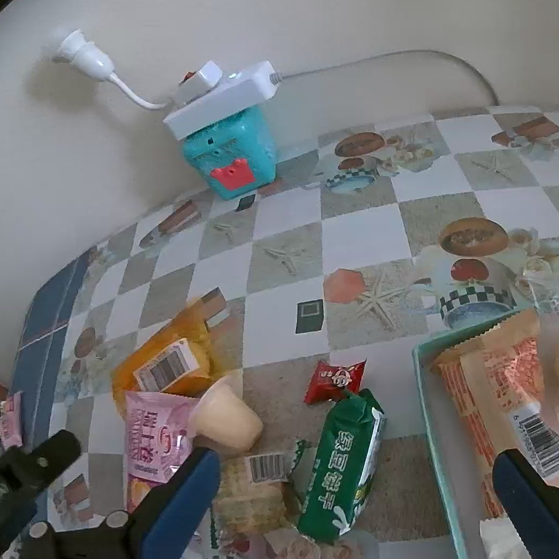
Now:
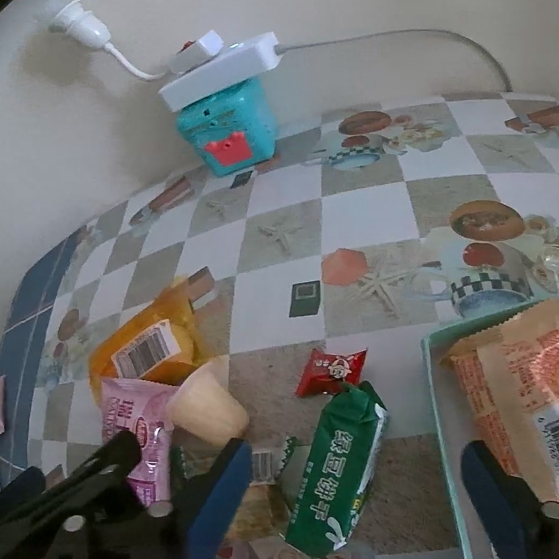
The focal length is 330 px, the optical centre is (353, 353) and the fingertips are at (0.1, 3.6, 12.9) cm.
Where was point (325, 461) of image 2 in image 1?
[330, 458]
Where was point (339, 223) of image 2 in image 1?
[338, 245]
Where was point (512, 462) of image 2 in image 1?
[493, 454]
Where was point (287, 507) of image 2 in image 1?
[298, 501]
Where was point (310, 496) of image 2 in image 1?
[318, 488]
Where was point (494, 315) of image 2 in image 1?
[476, 326]
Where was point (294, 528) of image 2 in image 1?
[305, 518]
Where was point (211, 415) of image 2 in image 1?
[229, 423]
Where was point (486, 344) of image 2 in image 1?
[469, 353]
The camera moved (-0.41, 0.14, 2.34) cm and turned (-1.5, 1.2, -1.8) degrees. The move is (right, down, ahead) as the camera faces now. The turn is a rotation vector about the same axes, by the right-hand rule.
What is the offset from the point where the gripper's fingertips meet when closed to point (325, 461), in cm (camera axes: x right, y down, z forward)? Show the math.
Match in image 1: (330, 458)
Lens distortion: small
Without the rotation = (330, 458) rotated by (1.5, -1.2, 1.8) degrees = (320, 448)
Disparity in y = 448 - 461 = -13 px
Pixels from centre = 448 - 353 = 95 px
Depth = (focal length · move down - pixels from centre · move ahead) / disparity = (330 · 0.14 - 95 · 2.34) / (-13) = (46.2 - 222.3) / (-13) = -176.1 / (-13) = 13.5 cm
Right of the camera ≈ -1.2 cm
Down from the camera ≈ 4.6 cm
From the fingertips = (right, down, depth) - fingertips = (-1.2, 4.6, 13.5) - (0.1, 3.6, 12.9) = (-1.3, 1.0, 0.6) cm
Between the fingers? maybe
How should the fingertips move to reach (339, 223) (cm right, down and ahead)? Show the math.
Match in image 1: (338, 245)
Lens distortion: too large to triangulate
Depth ≈ 22.5 cm
Right of the camera ≈ -1.0 cm
Down from the camera ≈ -9.4 cm
From the fingertips = (right, down, depth) - fingertips = (-1.0, -9.4, 22.5) - (0.1, 3.6, 12.9) = (-1.1, -13.0, 9.6) cm
Between the fingers? no
